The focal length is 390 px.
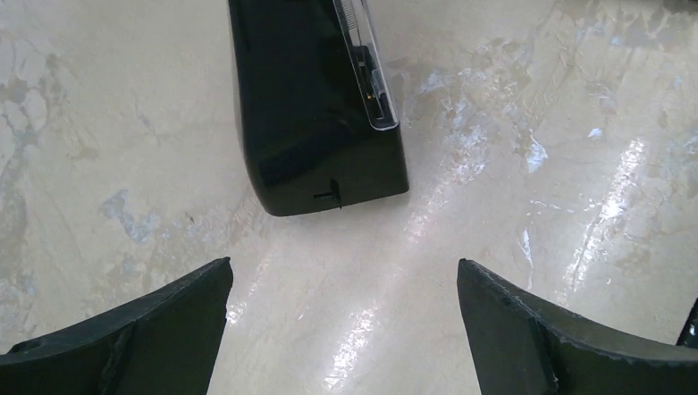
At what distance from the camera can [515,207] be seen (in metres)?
0.291

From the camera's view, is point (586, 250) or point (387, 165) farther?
point (586, 250)

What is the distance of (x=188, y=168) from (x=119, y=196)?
72 millimetres

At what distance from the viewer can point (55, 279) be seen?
361 mm

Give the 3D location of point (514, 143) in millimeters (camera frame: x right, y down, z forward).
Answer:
(131, -43, 298)

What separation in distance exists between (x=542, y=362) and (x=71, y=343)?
0.094 meters

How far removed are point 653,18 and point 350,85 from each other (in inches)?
10.10

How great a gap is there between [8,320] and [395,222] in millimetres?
370

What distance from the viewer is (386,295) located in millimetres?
301

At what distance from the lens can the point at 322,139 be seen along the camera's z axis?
0.237 meters

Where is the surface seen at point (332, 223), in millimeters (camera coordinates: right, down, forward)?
(-13, 22, 318)

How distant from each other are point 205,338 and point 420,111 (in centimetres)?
24.9

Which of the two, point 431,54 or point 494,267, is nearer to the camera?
point 494,267

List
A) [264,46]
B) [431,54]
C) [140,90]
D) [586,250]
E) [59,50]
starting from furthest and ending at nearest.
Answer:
1. [59,50]
2. [140,90]
3. [431,54]
4. [586,250]
5. [264,46]

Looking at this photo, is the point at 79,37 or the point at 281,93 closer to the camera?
the point at 281,93

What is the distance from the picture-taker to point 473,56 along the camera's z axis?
314 mm

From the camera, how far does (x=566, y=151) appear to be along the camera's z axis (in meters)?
0.289

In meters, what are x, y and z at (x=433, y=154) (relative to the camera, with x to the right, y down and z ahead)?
(0.069, -0.035, 0.309)

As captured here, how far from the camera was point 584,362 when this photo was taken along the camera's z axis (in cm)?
6.3

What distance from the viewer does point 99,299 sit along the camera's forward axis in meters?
0.349

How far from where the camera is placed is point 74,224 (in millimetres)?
365

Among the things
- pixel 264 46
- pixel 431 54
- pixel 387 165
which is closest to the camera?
pixel 264 46

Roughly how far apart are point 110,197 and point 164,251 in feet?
0.255
